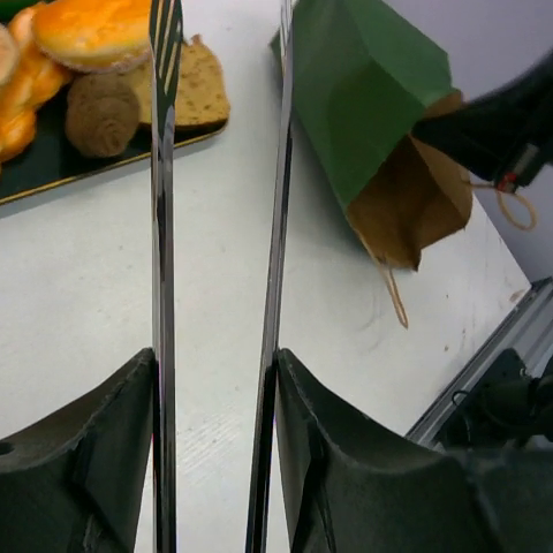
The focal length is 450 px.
Is the dark tray at (32, 175) within a radius of 70 cm around the gripper fingertips?
Answer: Yes.
